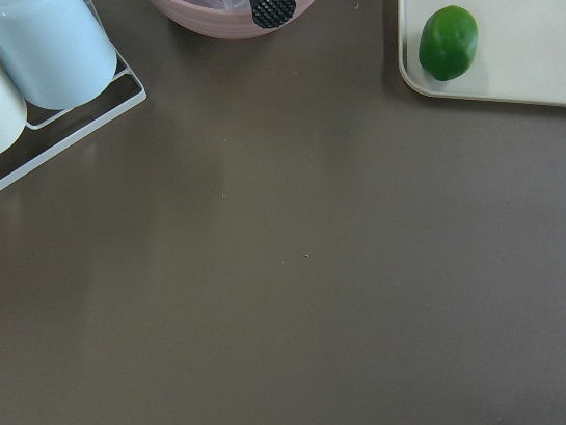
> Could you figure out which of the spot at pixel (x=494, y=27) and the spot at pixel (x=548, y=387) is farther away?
The spot at pixel (x=494, y=27).
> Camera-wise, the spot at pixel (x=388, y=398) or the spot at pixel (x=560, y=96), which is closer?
The spot at pixel (x=388, y=398).
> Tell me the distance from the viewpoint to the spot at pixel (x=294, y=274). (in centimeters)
41.7 cm.
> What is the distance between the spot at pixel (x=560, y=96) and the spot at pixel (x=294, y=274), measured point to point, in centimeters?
31.8 cm.
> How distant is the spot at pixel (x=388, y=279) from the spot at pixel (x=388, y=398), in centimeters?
9.9 cm.
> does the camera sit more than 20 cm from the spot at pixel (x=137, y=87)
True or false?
True.
